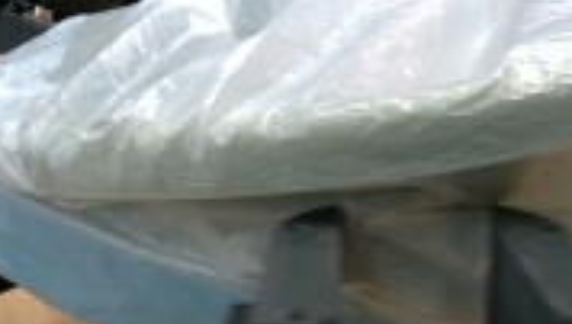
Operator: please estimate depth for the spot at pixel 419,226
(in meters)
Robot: I'd say 0.108 meters.
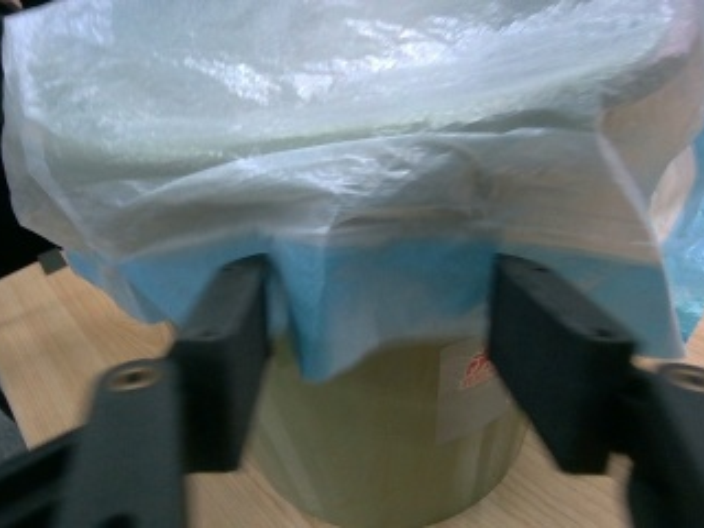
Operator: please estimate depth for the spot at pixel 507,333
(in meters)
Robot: I'd say 0.095 meters.
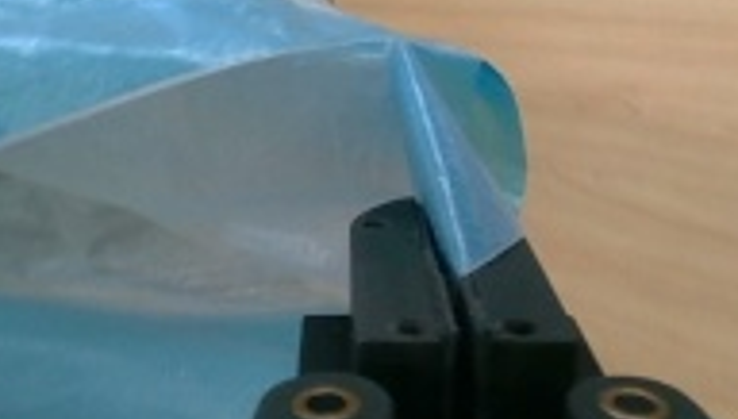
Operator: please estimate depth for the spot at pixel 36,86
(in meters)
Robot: I'd say 0.132 meters.
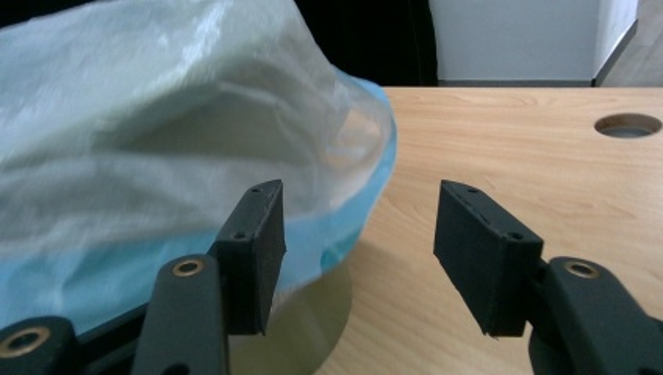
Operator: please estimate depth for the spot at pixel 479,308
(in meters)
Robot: I'd say 0.081 meters.
